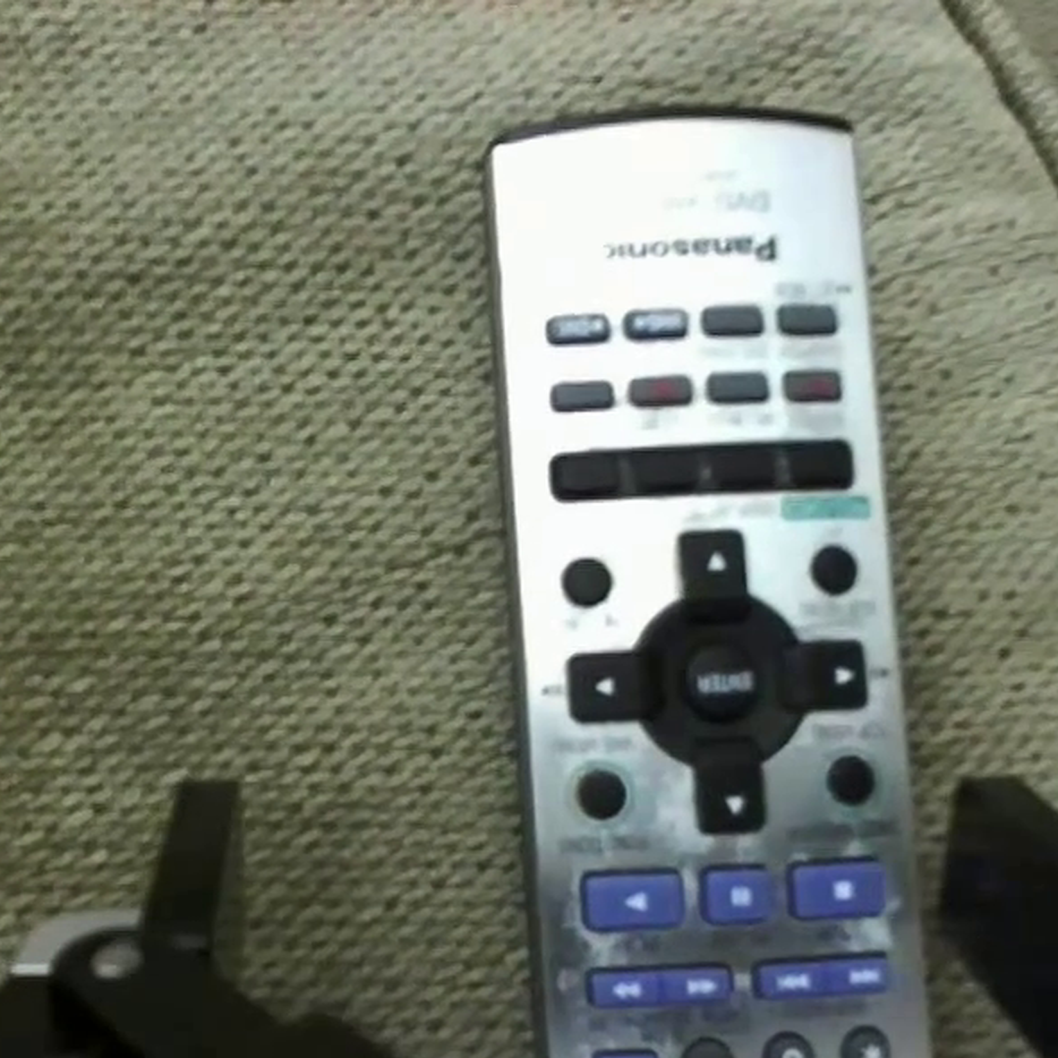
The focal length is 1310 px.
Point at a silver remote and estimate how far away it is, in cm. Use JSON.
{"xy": [715, 758], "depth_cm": 16.6}
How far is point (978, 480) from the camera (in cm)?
19.8
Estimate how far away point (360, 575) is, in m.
0.188
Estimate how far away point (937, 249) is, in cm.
20.6
